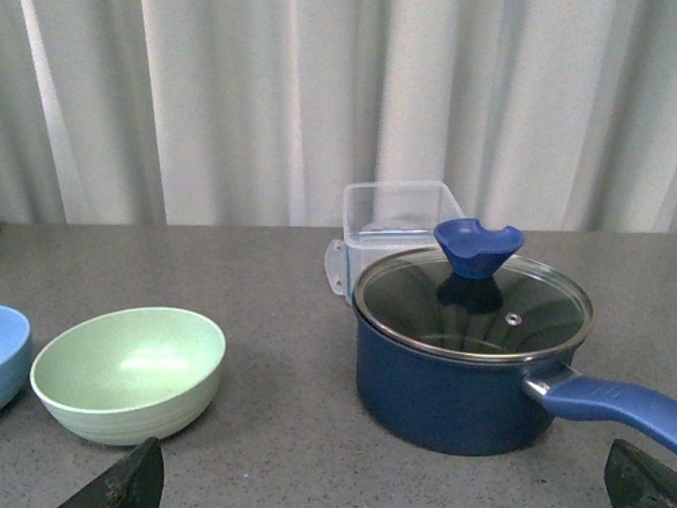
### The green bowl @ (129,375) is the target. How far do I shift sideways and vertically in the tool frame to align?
left 0.171 meters, down 0.179 meters

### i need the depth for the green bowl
0.435 meters

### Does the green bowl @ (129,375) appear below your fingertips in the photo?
no

